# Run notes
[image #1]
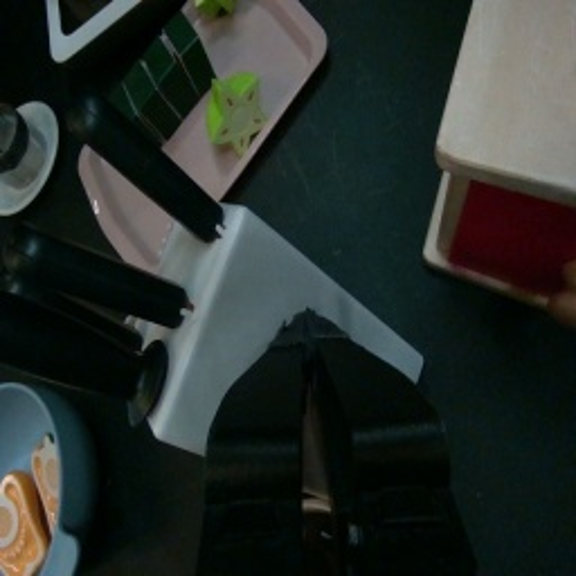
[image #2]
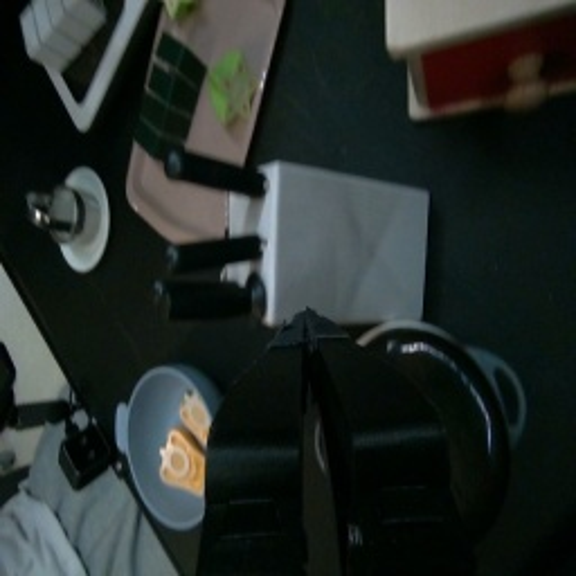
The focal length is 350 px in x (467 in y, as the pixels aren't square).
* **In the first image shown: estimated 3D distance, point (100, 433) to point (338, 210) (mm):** 249
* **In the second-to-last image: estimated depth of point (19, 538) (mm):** 282
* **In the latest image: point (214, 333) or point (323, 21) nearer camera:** point (323, 21)
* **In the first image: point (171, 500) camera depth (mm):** 272
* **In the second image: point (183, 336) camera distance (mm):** 422
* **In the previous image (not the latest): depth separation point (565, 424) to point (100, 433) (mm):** 102
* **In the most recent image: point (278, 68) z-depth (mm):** 365
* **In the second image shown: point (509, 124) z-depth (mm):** 270
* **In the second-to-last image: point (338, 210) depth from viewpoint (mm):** 275
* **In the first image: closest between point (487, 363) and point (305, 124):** point (487, 363)
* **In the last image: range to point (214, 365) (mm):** 400
